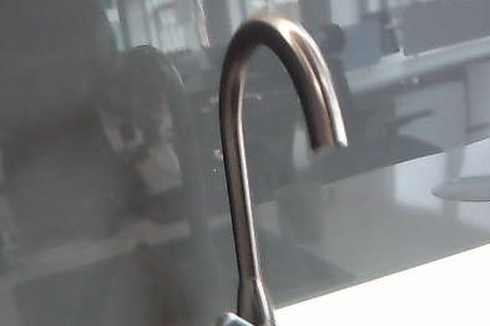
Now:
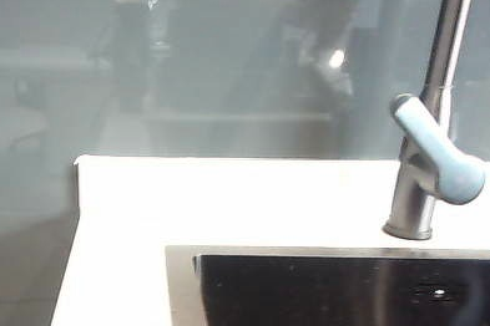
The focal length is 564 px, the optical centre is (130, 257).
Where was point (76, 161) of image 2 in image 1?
out of view
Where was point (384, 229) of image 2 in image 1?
out of view
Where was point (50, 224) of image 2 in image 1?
out of view
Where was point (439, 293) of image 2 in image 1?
out of view
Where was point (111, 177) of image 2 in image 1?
out of view
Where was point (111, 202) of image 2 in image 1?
out of view
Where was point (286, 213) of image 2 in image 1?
out of view
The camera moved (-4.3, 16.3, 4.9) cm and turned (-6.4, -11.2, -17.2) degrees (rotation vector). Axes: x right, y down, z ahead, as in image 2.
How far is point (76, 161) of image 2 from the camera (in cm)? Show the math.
Match in image 1: out of view, so can't triangulate
Depth by eye ≈ 62.6 cm
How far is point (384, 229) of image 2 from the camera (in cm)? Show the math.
Match in image 1: out of view, so can't triangulate
Depth by eye ≈ 58.2 cm
